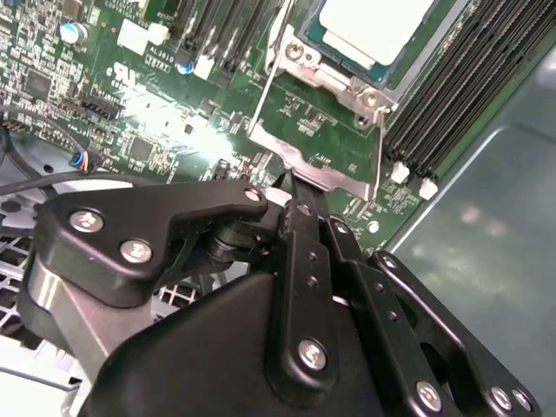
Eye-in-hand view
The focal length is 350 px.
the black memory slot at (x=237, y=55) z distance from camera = 17.0 centimeters
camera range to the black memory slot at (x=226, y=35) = 16.5 centimeters
